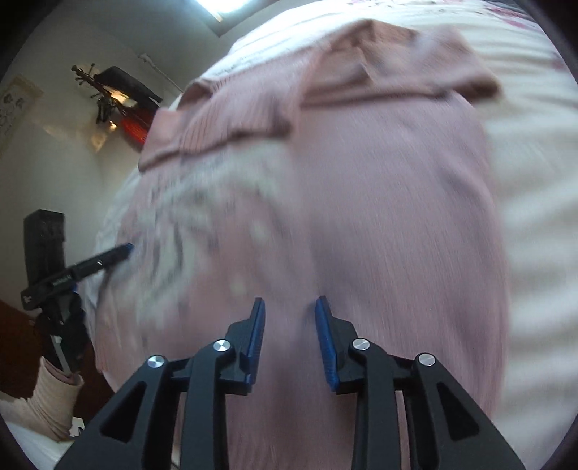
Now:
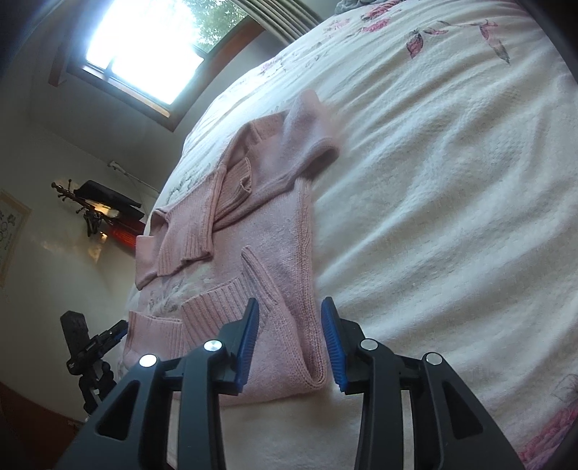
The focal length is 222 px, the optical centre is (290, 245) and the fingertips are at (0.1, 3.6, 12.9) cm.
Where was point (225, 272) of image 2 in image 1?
[316, 159]
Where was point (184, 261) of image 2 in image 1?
[235, 133]
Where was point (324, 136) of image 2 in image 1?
[486, 70]
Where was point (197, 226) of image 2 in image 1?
[277, 92]
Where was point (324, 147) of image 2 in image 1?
[487, 78]
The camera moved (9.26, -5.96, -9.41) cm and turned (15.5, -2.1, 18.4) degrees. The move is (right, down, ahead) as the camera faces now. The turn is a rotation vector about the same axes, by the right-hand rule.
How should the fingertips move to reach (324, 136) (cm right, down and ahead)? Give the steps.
Same point in image 1: (486, 70)
Lens distortion: too large to triangulate
Depth by eye ≈ 22.5 cm
Right of the camera ≈ 3.8 cm
Down from the camera ≈ -12.2 cm
Offset = (right, down, depth) - fingertips = (3.8, -12.2, 22.5) - (0.1, 3.6, 12.9) = (3.7, -15.8, 9.6) cm
Is that point where the fingertips would close? no
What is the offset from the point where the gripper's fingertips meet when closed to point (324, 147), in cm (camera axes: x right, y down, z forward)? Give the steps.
Same point in image 1: (487, 78)
Lens distortion: too large to triangulate
Depth by eye ≈ 22.2 cm
Right of the camera ≈ 3.6 cm
Down from the camera ≈ -10.6 cm
Offset = (right, down, depth) - fingertips = (3.6, -10.6, 22.2) - (0.1, 3.6, 12.9) = (3.5, -14.2, 9.3) cm
Is that point where the fingertips would close? no
